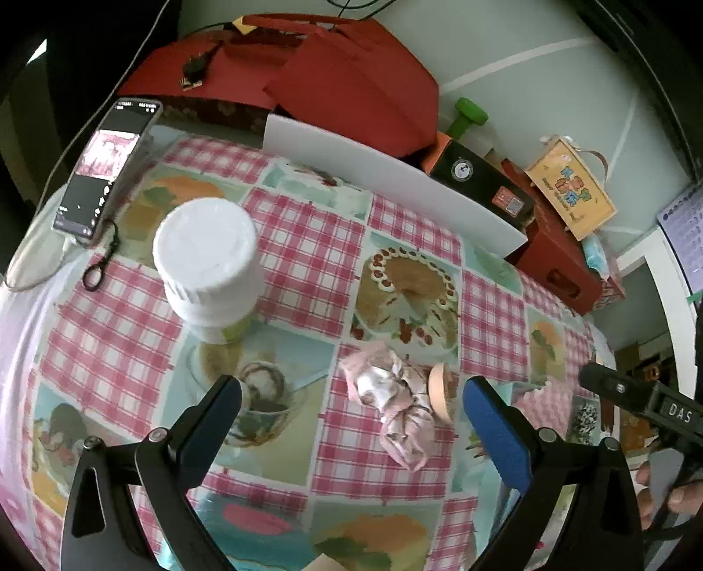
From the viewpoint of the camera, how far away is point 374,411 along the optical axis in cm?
20.0

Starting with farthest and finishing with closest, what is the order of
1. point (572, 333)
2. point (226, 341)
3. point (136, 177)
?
1. point (572, 333)
2. point (136, 177)
3. point (226, 341)

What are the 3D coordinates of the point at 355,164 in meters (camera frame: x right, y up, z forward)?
(0.006, 0.170, 0.302)

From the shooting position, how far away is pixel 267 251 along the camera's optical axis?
0.732 feet

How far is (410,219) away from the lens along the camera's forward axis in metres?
0.29

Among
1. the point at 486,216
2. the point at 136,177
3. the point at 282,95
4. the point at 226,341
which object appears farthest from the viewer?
the point at 486,216

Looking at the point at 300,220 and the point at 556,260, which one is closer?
the point at 300,220

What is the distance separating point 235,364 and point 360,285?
0.13m

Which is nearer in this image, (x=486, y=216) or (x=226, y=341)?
(x=226, y=341)

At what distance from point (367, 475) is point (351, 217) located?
237 mm

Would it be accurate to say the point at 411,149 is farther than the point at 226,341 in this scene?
Yes

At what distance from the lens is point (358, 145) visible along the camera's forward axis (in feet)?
0.93

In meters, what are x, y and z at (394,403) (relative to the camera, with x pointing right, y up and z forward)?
(0.032, -0.074, 0.185)

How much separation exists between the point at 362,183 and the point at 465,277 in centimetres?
17.3

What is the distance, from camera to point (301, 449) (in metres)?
0.17

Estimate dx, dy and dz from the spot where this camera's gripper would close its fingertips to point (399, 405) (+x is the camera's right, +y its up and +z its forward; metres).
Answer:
(0.037, -0.041, 0.055)

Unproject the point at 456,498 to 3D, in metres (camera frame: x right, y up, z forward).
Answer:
(0.098, -0.182, 0.186)

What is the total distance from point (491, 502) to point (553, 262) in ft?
1.42

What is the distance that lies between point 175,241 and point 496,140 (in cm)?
65.4

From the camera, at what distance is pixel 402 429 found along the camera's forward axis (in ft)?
0.58

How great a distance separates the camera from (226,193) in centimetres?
22.7

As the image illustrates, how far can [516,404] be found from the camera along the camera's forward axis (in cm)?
23.5

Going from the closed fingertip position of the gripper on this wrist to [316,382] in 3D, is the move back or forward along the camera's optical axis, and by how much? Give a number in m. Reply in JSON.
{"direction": "forward", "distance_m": 0.066}

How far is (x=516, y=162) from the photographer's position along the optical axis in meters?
0.50

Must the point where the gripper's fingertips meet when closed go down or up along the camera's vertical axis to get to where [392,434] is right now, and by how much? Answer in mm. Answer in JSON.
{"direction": "down", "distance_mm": 61}

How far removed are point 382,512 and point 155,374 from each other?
20.2 centimetres

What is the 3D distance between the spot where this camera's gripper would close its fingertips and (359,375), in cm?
6.4
